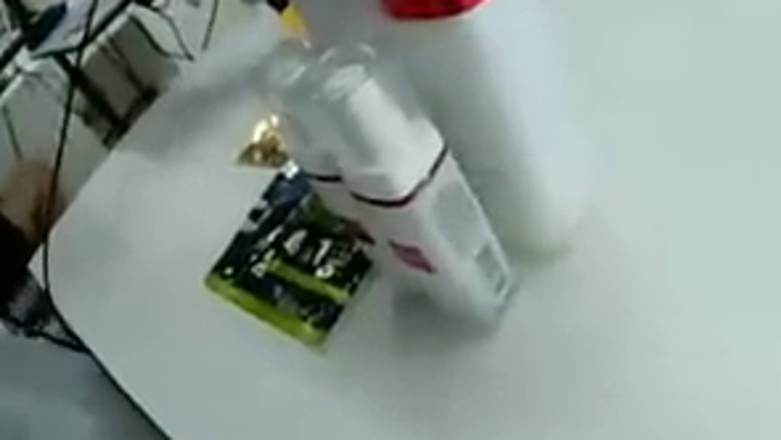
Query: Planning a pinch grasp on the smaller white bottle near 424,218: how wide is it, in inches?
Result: 1.4 inches
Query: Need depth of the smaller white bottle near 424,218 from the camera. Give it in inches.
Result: 6.7 inches
